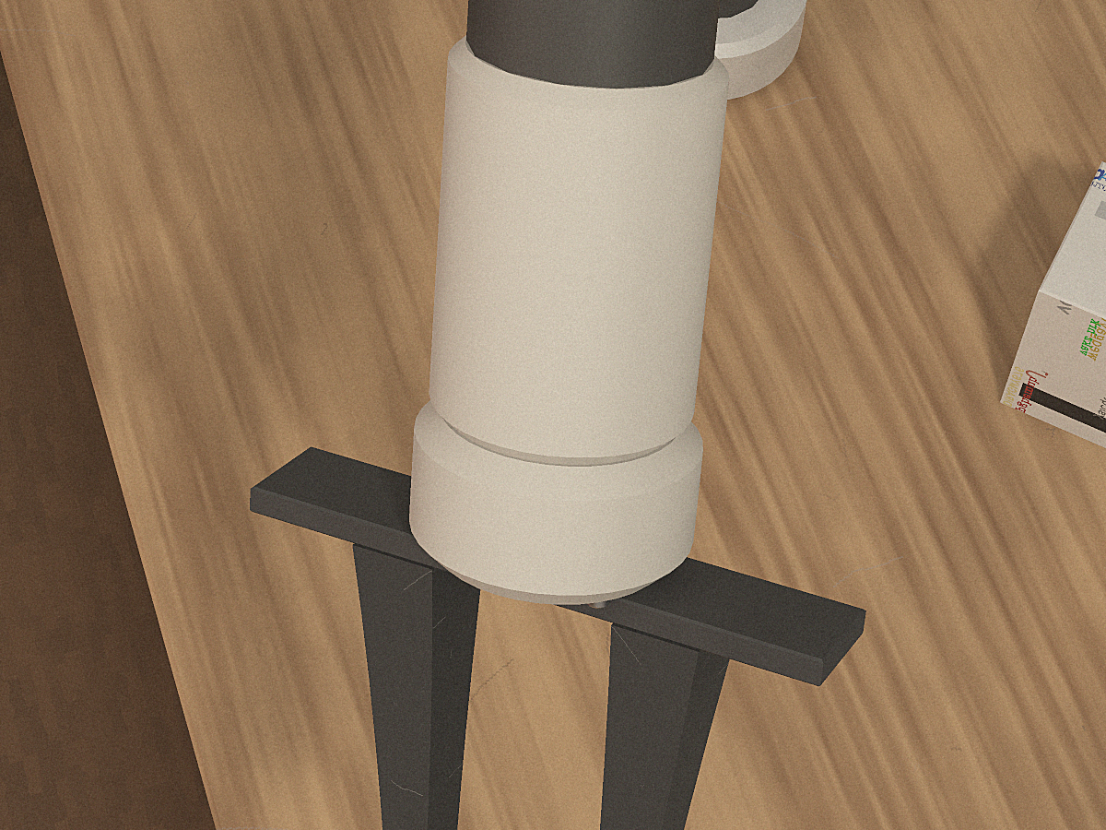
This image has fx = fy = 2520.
Question: Quick one: how much further out is point 711,300 than point 515,219?
Options: 0.50 m | 0.82 m
Answer: 0.50 m

Question: What's the camera's distance to point 484,689?
Options: 1.52 m | 0.88 m
Answer: 0.88 m

Question: Give me the range from the camera to point 731,361.
Options: 0.45 m | 0.94 m
Answer: 0.94 m

Question: is point 1100,337 closer than 0.38 m to the camera
Options: No | Yes
Answer: No

Question: In this picture, how far from the camera is point 1063,261?
Options: 0.50 m | 0.88 m | 0.29 m | 0.17 m
Answer: 0.88 m

Question: Distance of point 1063,261 relative to point 731,361?
Options: 0.07 m | 0.13 m
Answer: 0.13 m

